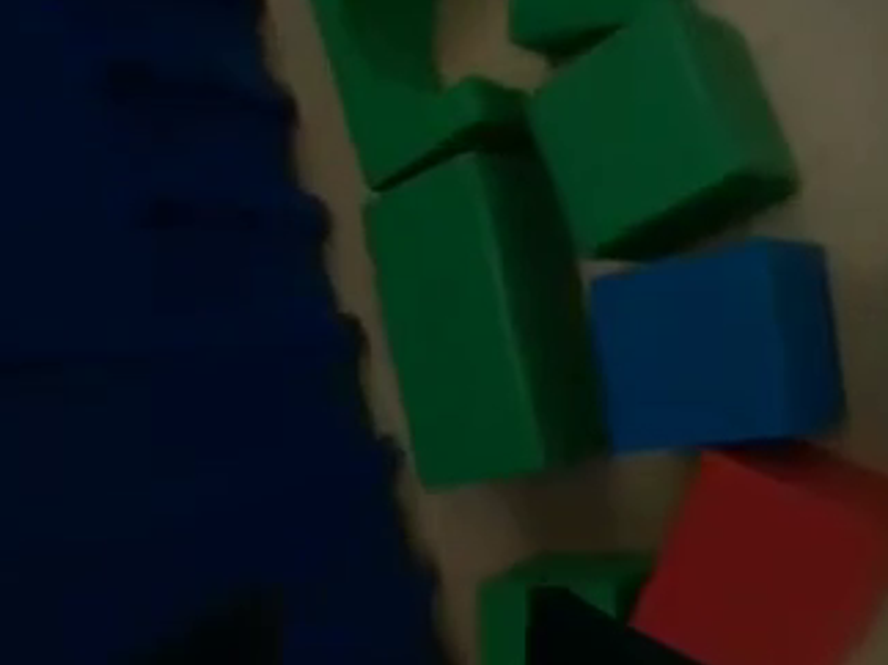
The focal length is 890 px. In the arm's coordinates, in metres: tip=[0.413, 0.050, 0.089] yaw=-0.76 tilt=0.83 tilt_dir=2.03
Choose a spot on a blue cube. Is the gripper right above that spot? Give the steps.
Blue cube: pixel (716, 320)
Spot straight below the gripper: (639, 559)
Error right in the picture ≈ 0.012 m
Error up in the picture ≈ 0.039 m
Picture right, in the arm's axes = (cos(yaw), sin(yaw)) = (cos(-0.76), sin(-0.76)) = (0.725, -0.689)
Picture up, in the arm's axes = (-sin(yaw), cos(yaw)) = (0.689, 0.725)
Move = error right × picture right + error up × picture up = 0.012 × (0.725, -0.689) + 0.039 × (0.689, 0.725) = (0.036, 0.020) m
New position = tip + move = (0.413, 0.050) + (0.036, 0.020) = (0.449, 0.070) m
Distance to move = √(0.036² + 0.020²) = 0.041 m
Lined up (within 0.02 m)? 0.041 ≥ 0.02, so no
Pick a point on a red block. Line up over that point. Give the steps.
Red block: pixel (801, 531)
Spot straight below the gripper: (639, 559)
Error right in the picture ≈ 0.025 m
Error up in the picture ≈ 0.007 m
Picture right, in the arm's axes = (cos(yaw), sin(yaw)) = (cos(-0.76), sin(-0.76)) = (0.725, -0.689)
Picture up, in the arm's axes = (-sin(yaw), cos(yaw)) = (0.689, 0.725)
Move = error right × picture right + error up × picture up = 0.025 × (0.725, -0.689) + 0.007 × (0.689, 0.725) = (0.023, -0.012) m
New position = tip + move = (0.413, 0.050) + (0.023, -0.012) = (0.436, 0.038) m
Distance to move = √(0.023² + (-0.012)²) = 0.026 m
Lined up before the move (within 0.02 m)? 0.026 ≥ 0.02, so no
